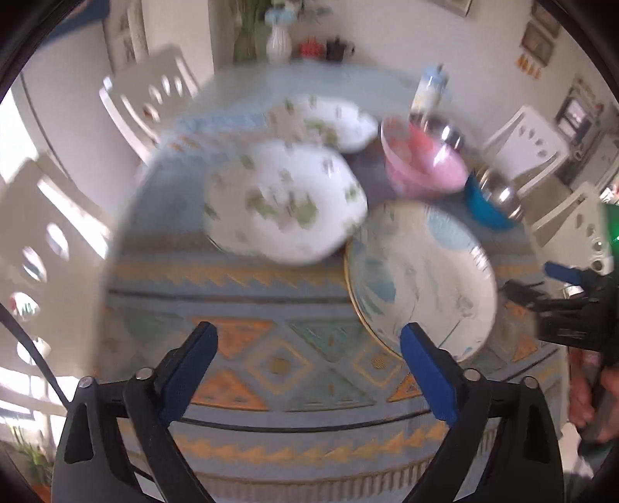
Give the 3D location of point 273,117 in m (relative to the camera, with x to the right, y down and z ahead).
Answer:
(-0.059, -0.248, 0.364)

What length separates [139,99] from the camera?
1.132ft

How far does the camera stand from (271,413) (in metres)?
0.185

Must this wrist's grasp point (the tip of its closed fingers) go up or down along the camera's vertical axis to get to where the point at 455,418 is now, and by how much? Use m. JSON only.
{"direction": "down", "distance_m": 0.016}

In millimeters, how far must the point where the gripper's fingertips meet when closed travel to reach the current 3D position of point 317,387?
112

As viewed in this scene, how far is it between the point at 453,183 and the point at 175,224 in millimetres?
394

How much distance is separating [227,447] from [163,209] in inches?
11.92

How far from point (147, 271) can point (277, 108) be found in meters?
0.349

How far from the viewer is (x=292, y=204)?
0.292m

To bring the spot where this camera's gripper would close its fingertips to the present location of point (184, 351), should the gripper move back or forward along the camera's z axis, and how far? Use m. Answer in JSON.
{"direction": "back", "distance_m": 0.050}

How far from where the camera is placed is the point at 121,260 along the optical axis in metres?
0.242

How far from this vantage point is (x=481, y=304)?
233mm

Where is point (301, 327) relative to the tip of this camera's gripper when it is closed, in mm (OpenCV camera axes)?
(-5, 33, 98)

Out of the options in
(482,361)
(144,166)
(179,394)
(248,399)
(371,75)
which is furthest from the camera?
(371,75)

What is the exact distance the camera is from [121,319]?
0.681 ft

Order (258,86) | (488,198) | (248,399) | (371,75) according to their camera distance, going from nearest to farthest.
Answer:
(248,399) → (488,198) → (258,86) → (371,75)

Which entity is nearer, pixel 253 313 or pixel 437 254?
pixel 253 313

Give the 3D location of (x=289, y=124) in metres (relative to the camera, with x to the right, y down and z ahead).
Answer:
(-0.033, -0.245, 0.387)

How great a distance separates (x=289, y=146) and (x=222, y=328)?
0.253 metres

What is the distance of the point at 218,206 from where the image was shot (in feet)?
0.857

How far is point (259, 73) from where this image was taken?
564 millimetres

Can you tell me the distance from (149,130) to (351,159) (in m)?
0.455

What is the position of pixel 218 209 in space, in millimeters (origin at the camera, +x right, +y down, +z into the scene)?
(-102, -56, 259)

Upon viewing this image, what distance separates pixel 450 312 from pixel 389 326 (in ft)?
0.277

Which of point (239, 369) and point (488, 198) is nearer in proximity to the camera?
point (239, 369)

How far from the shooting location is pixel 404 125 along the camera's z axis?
1.027 ft

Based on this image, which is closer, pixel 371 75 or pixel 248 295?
pixel 248 295
